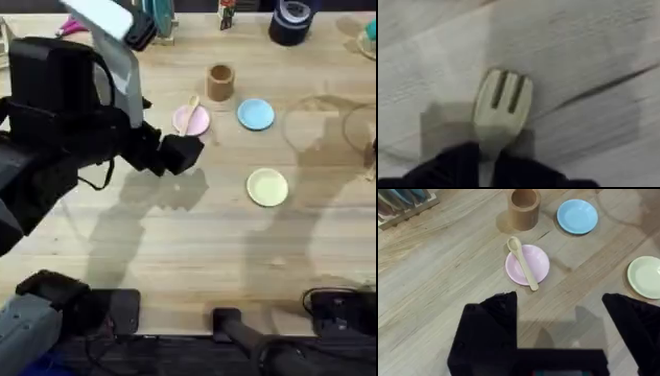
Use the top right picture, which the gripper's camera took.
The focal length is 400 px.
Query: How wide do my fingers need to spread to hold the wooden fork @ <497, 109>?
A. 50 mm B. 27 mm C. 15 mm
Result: B. 27 mm
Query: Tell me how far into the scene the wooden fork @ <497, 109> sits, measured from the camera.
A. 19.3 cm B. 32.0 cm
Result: A. 19.3 cm
